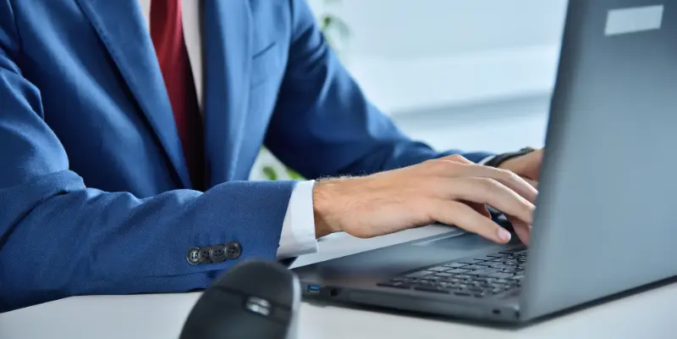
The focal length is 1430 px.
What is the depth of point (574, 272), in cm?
99.0
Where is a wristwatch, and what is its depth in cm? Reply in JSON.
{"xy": [508, 157], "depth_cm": 147.8}
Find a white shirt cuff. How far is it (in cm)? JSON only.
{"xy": [299, 224], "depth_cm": 122.6}
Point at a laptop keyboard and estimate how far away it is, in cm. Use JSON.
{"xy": [468, 275], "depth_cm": 110.9}
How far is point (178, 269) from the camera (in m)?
1.20
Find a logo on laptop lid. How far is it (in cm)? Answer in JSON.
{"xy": [634, 19], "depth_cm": 96.2}
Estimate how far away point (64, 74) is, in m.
1.43
